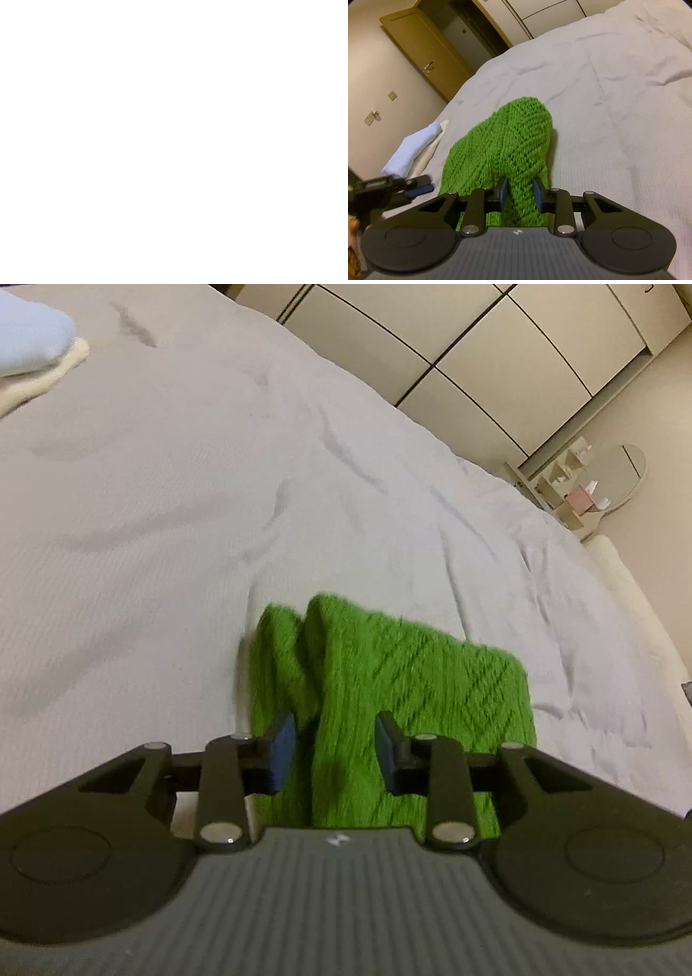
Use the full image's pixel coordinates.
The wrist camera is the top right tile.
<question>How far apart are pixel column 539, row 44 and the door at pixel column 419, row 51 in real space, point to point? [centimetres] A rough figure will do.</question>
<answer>174 cm</answer>
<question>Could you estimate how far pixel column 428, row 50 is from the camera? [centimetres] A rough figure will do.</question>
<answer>162 cm</answer>
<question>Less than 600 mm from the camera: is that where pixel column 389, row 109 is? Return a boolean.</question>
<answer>false</answer>
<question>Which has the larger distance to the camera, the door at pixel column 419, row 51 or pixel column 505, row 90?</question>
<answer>the door at pixel column 419, row 51</answer>
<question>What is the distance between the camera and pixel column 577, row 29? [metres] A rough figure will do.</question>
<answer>0.63 m</answer>
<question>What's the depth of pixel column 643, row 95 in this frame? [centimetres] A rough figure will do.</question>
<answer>21 cm</answer>
